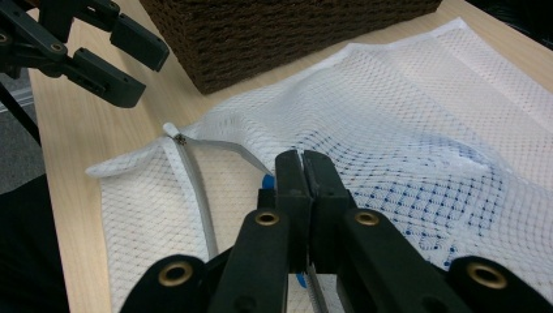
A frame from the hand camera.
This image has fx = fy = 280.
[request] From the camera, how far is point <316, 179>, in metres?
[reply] Maybe 0.091 metres.
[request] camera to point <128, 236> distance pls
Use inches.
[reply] About 8.7 inches from the camera.
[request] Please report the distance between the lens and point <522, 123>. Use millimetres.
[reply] 295 millimetres or so.
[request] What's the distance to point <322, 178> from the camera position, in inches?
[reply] 3.6 inches or so.
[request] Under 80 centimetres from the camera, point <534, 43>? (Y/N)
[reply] Y
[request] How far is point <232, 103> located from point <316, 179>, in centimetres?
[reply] 21.1 centimetres or so.
